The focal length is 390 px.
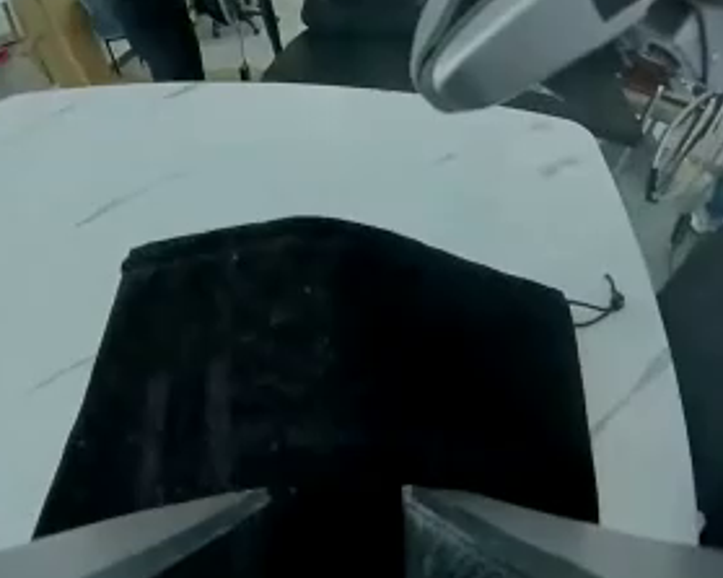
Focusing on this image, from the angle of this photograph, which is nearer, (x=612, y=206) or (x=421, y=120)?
(x=612, y=206)

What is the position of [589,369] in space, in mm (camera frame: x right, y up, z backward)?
(121, -42, -190)

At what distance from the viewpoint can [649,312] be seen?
21.3 centimetres

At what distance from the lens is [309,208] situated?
0.250 m

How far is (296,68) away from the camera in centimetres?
106.5

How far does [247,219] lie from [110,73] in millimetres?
3249

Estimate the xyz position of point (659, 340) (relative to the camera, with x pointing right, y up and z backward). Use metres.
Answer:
(0.177, -0.030, -0.202)

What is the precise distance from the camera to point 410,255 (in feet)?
0.560

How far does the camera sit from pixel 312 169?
10.83 inches

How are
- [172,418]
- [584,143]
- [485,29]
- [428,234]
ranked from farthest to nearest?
1. [584,143]
2. [428,234]
3. [172,418]
4. [485,29]

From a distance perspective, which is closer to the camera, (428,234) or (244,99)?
(428,234)

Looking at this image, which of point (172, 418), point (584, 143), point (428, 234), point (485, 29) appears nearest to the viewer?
point (485, 29)

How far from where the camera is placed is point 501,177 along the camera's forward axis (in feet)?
0.914

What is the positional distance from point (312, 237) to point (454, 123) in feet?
0.728

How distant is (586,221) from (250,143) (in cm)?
25.9

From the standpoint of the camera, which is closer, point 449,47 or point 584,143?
point 449,47

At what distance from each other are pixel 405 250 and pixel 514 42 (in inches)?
3.60

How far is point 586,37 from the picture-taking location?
0.350 feet

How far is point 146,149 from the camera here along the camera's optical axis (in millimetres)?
291

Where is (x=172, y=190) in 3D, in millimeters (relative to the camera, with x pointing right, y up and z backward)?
(-135, 72, -259)

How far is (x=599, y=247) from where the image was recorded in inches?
9.53

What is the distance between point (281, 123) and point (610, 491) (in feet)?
1.108
